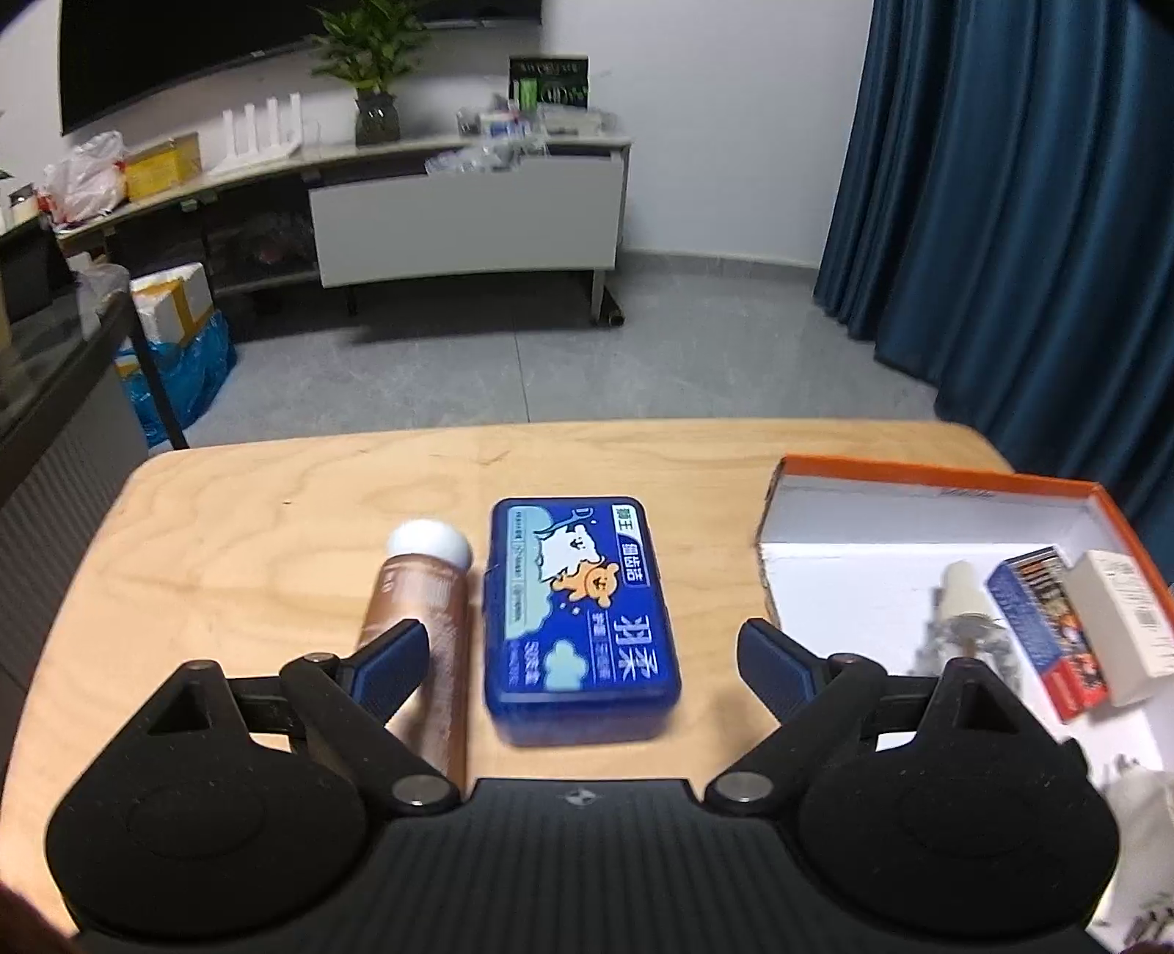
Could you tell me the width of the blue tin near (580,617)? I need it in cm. 5 centimetres
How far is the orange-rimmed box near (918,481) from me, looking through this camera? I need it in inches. 7 inches
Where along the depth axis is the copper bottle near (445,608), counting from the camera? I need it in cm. 16 centimetres
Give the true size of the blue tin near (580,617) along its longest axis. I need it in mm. 73 millimetres
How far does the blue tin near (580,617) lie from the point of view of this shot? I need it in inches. 6 inches
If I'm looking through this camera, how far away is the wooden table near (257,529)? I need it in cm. 21 centimetres
